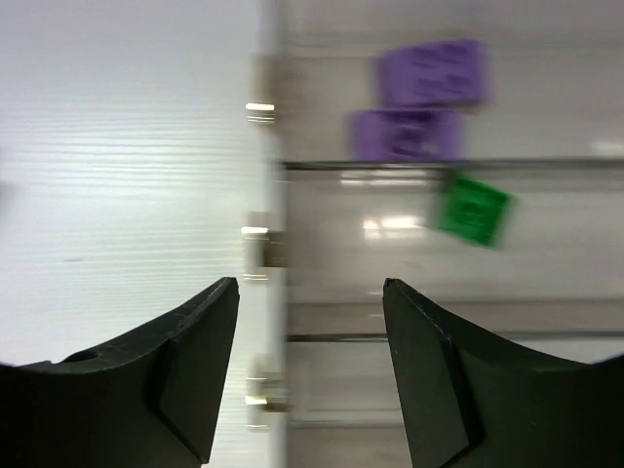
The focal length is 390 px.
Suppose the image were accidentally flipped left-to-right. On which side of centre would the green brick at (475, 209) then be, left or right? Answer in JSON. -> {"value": "left"}
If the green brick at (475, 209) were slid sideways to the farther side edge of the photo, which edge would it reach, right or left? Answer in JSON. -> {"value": "left"}
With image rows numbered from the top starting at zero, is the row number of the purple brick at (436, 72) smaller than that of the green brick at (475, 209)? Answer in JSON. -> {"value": "yes"}
